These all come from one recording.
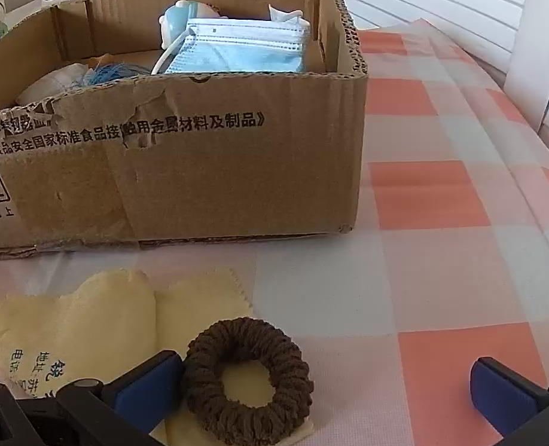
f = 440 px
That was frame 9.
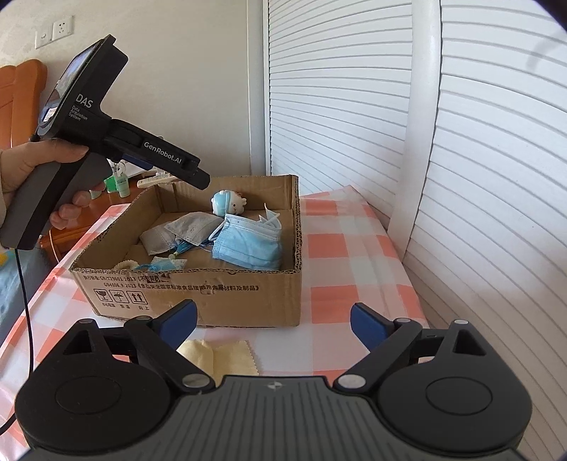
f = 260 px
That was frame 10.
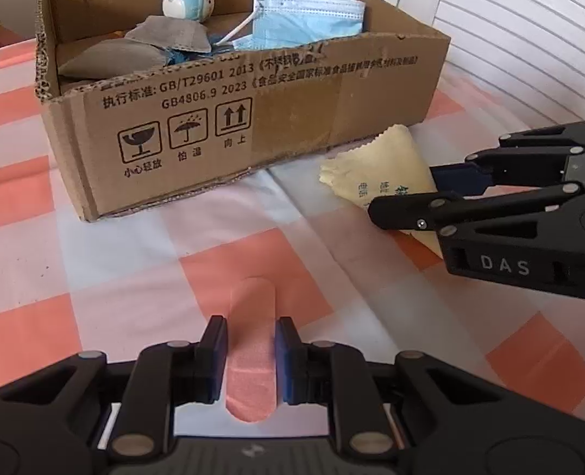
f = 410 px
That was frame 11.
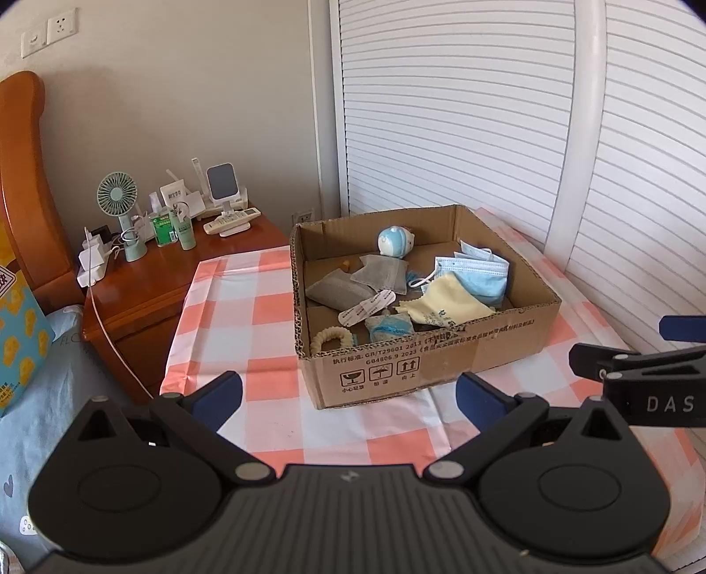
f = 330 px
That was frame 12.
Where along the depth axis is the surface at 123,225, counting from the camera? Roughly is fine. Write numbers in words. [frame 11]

twenty centimetres

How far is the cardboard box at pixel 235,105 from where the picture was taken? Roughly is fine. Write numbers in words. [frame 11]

nineteen centimetres

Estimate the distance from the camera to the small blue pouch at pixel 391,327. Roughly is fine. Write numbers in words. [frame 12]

thirty-two centimetres

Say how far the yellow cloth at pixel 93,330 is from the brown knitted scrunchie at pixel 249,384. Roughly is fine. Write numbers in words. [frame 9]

six centimetres

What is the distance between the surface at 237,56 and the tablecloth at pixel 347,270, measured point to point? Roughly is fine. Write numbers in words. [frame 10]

ninety-two centimetres

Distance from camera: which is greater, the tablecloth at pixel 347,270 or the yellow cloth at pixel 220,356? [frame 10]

the tablecloth

